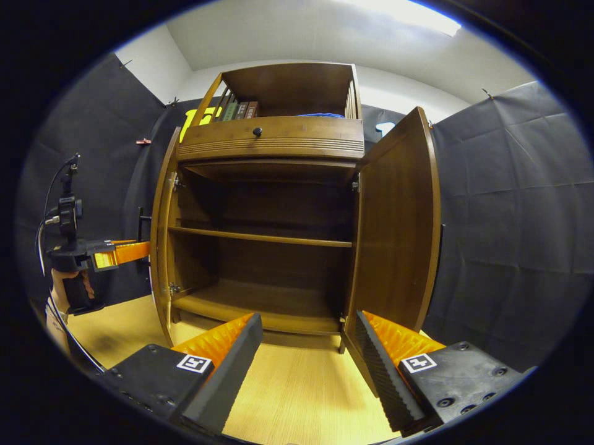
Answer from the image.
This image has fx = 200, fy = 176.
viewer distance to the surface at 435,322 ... 0.803m
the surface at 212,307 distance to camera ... 0.564m
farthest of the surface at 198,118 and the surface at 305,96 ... The surface at 305,96
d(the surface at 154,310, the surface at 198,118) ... 0.860m
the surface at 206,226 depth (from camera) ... 0.743m
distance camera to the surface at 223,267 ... 0.877m
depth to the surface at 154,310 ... 0.577m
